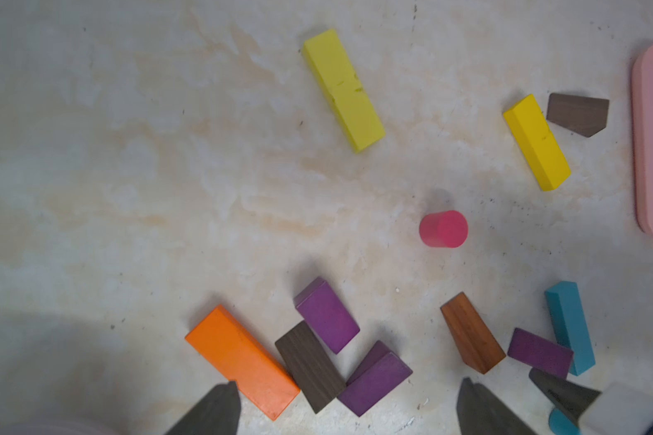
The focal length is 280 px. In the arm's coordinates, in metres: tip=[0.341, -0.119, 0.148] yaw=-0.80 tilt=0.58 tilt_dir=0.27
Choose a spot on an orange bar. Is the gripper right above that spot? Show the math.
Orange bar: pixel (219, 337)
Where the gripper would land: (293, 308)
Gap right in the image ≈ -0.054 m
Gap up in the image ≈ -0.016 m
Image right, in the arm's axes = (cos(yaw), sin(yaw)) = (cos(-0.80), sin(-0.80)) = (0.697, -0.717)
Image up, in the arm's axes = (-sin(yaw), cos(yaw)) = (0.717, 0.697)
Move = gap right · image right + gap up · image up = -0.054 · (0.697, -0.717) + (-0.016) · (0.717, 0.697) = (-0.049, 0.028) m
Target = tip + move = (0.341, -0.119) + (-0.049, 0.028) = (0.292, -0.091) m
Length of the move = √((-0.049)² + 0.028²) = 0.056 m
Lined up (within 0.02 m)? 0.056 ≥ 0.02, so no
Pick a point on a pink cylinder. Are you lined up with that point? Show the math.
Pink cylinder: pixel (443, 227)
Where the gripper would land: (293, 308)
Gap right in the image ≈ 0.121 m
Gap up in the image ≈ 0.060 m
Image right, in the arm's axes = (cos(yaw), sin(yaw)) = (cos(-0.80), sin(-0.80)) = (0.697, -0.717)
Image up, in the arm's axes = (-sin(yaw), cos(yaw)) = (0.717, 0.697)
Move = gap right · image right + gap up · image up = 0.121 · (0.697, -0.717) + 0.060 · (0.717, 0.697) = (0.127, -0.045) m
Target = tip + move = (0.341, -0.119) + (0.127, -0.045) = (0.468, -0.164) m
Length of the move = √(0.127² + (-0.045)²) = 0.135 m
Lined up (within 0.02 m)? 0.135 ≥ 0.02, so no
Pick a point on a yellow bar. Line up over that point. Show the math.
Yellow bar: pixel (324, 51)
Where the gripper would land: (293, 308)
Gap right in the image ≈ 0.024 m
Gap up in the image ≈ 0.193 m
Image right, in the arm's axes = (cos(yaw), sin(yaw)) = (cos(-0.80), sin(-0.80)) = (0.697, -0.717)
Image up, in the arm's axes = (-sin(yaw), cos(yaw)) = (0.717, 0.697)
Move = gap right · image right + gap up · image up = 0.024 · (0.697, -0.717) + 0.193 · (0.717, 0.697) = (0.155, 0.117) m
Target = tip + move = (0.341, -0.119) + (0.155, 0.117) = (0.496, -0.002) m
Length of the move = √(0.155² + 0.117²) = 0.194 m
Lined up already (within 0.02 m)? 0.194 ≥ 0.02, so no
